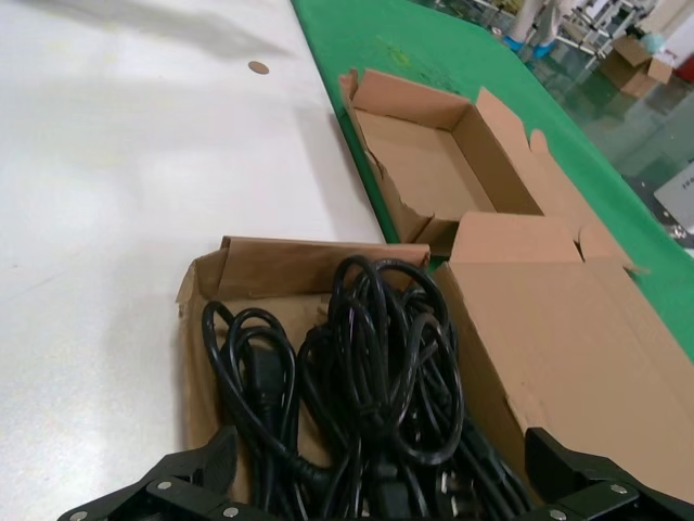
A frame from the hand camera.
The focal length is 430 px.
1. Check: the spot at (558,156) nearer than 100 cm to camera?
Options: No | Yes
Yes
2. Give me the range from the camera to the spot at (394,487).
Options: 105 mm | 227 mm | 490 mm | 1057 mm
227 mm
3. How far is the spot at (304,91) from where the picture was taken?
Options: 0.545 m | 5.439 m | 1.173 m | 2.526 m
0.545 m
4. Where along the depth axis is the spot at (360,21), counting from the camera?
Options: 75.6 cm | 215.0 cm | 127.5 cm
75.6 cm
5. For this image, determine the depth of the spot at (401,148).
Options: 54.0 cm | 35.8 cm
54.0 cm
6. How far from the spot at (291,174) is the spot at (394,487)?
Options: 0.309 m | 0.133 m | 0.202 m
0.309 m
